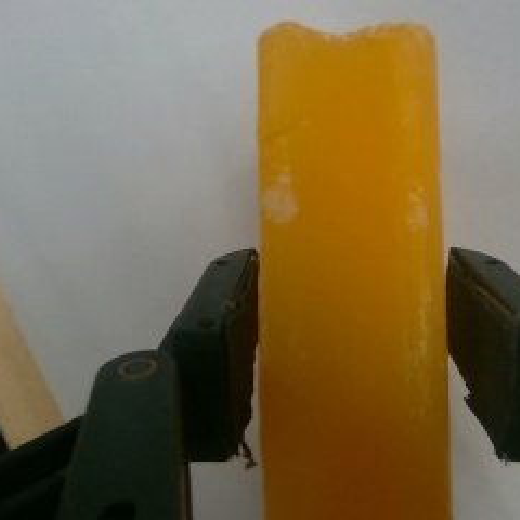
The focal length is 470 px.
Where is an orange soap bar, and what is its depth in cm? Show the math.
Position in the image: (354, 352)
Opposite edges: (264, 272), (441, 271)
Span in the image = √((441 - 264)² + (272 - 271)²) = 177 px
Actual span ≈ 2.9 cm
Distance from the camera = focal length · actual span / span in the image = 470 · 2.9 / 177 = 7.7 cm
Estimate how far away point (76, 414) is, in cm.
13.9
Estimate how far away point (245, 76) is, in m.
0.14
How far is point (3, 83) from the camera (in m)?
0.14
